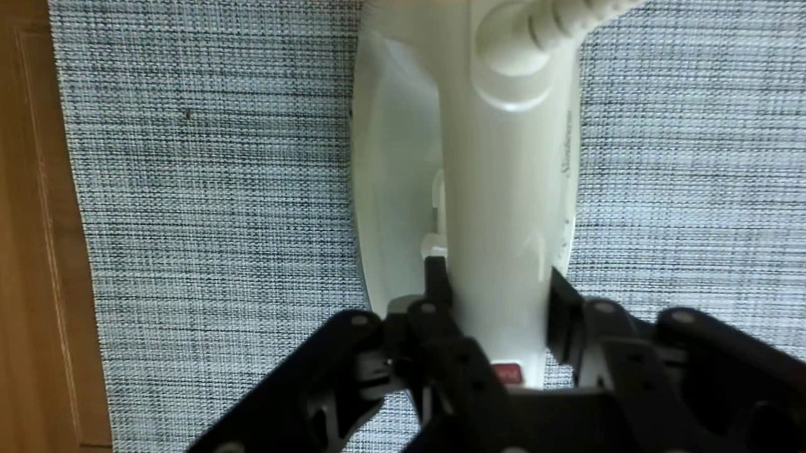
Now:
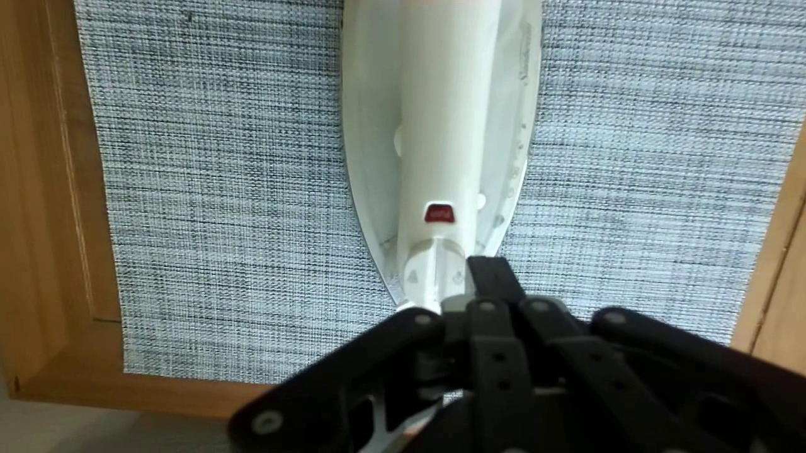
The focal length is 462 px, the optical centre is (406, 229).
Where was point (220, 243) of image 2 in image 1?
[224, 352]
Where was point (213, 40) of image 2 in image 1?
[213, 137]
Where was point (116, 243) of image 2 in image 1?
[106, 358]
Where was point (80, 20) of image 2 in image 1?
[69, 124]
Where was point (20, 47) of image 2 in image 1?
[2, 155]
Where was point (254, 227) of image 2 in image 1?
[262, 332]
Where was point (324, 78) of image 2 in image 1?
[335, 170]
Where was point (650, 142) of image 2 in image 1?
[692, 217]
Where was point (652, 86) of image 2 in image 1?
[689, 159]
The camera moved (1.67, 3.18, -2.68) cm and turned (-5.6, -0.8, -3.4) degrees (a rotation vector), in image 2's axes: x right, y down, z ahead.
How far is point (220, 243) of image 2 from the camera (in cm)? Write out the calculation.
In image 1: (224, 352)
Lens distortion: small
With the camera's turn undone = (224, 352) rotated by (5.6, 0.8, 3.4) degrees = (229, 294)
Parallax in y = 294 - 243 = 51 px
Pixels from centre = 294 - 229 = 65 px
Depth = (focal length * move down - pixels from centre * move ahead) / parallax = (462 * 3.18 - 65 * (-2.68)) / 51 = (1469.16 - (-174.2)) / 51 = 1643.36 / 51 = 32.2 cm
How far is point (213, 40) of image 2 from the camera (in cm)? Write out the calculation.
In image 1: (213, 137)
Lens distortion: small
With the camera's turn undone = (213, 137) rotated by (5.6, 0.8, 3.4) degrees = (223, 78)
Parallax in y = 78 - 40 = 38 px
Pixels from centre = 78 - 229 = -151 px
Depth = (focal length * move down - pixels from centre * move ahead) / parallax = (462 * 3.18 - (-151) * (-2.68)) / 38 = (1469.16 - 404.68) / 38 = 1064.48 / 38 = 28.0 cm
